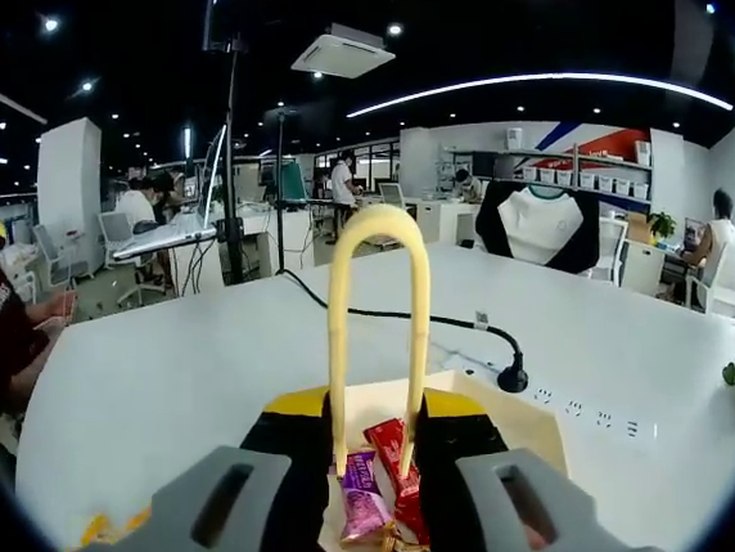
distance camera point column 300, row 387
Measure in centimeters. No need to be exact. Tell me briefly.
Looks like 27 centimetres.
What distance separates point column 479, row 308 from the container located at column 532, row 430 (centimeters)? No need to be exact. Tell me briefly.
Best guess: 29 centimetres.
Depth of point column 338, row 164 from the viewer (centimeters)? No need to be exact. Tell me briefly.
Close to 380 centimetres.
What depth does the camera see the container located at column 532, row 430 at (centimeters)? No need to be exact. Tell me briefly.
17 centimetres from the camera.
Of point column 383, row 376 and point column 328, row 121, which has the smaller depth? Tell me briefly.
Looks like point column 383, row 376.
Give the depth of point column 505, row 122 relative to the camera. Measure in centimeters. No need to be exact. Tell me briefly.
404 centimetres.
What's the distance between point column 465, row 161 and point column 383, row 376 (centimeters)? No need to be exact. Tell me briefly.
Straight line: 564 centimetres.
